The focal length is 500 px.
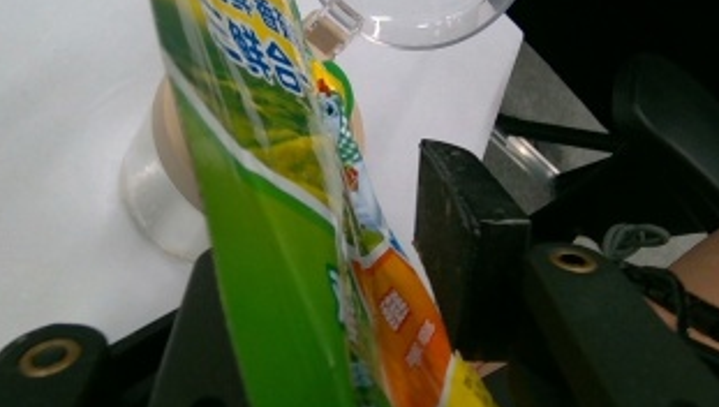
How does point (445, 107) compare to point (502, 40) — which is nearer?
point (445, 107)

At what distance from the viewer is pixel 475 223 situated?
0.079 meters

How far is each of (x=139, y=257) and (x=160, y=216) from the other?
2.2 cm

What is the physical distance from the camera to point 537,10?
1.234 meters

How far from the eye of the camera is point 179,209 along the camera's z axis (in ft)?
0.801

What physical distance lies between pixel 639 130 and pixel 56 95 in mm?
349

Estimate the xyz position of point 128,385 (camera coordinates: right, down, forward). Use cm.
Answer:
(-3.1, 2.4, 6.6)

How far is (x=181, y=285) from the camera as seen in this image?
237 mm

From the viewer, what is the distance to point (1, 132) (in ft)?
0.679

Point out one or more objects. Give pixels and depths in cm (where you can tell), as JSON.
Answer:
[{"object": "cup", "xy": [153, 200], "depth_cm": 23.8}, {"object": "pouch", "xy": [271, 188]}]

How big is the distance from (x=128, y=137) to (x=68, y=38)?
5.8 cm

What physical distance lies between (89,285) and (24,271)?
0.026 meters

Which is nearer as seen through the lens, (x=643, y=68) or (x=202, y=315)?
(x=202, y=315)

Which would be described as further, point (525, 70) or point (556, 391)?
point (525, 70)

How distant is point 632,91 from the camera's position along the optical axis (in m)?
0.347

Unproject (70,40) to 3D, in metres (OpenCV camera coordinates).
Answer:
(-0.143, -0.080, 0.233)

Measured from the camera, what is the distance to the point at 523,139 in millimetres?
1493

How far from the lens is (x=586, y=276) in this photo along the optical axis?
0.074m
